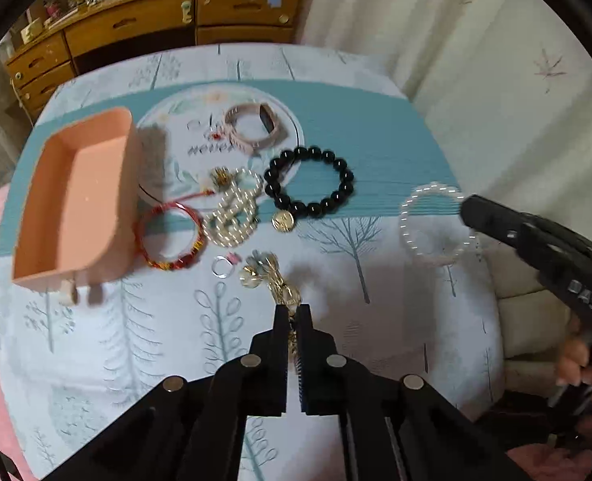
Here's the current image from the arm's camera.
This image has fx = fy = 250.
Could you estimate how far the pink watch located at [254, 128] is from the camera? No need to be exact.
~26 centimeters
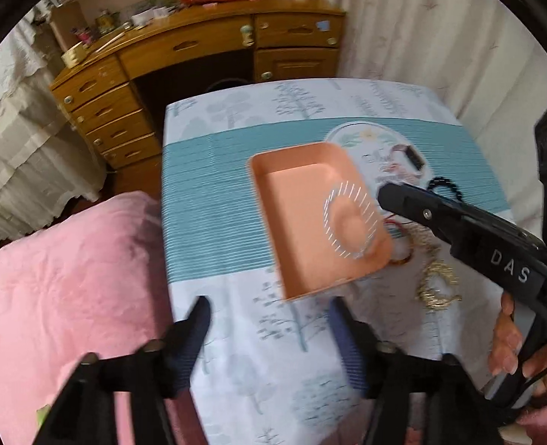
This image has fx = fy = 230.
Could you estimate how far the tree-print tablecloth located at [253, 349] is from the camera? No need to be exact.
~23 centimeters
